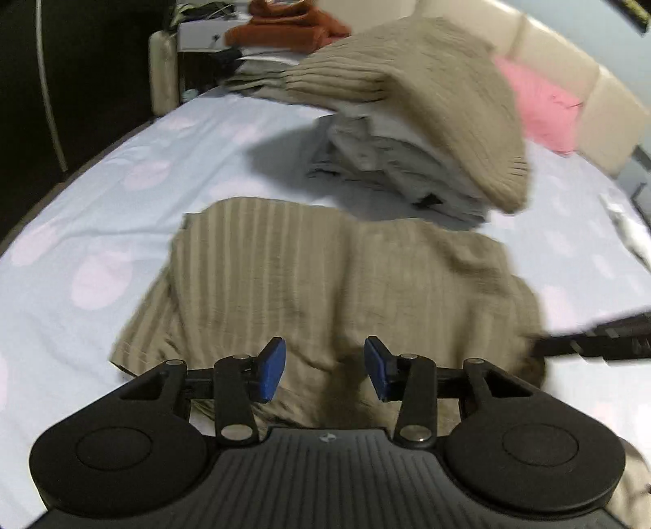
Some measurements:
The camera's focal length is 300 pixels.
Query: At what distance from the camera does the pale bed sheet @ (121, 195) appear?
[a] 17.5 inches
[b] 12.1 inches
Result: [b] 12.1 inches
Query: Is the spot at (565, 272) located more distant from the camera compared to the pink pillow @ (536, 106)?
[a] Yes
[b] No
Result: [b] No
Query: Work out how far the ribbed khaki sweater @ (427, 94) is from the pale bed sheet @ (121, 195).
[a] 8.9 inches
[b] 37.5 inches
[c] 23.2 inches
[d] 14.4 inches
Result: [d] 14.4 inches
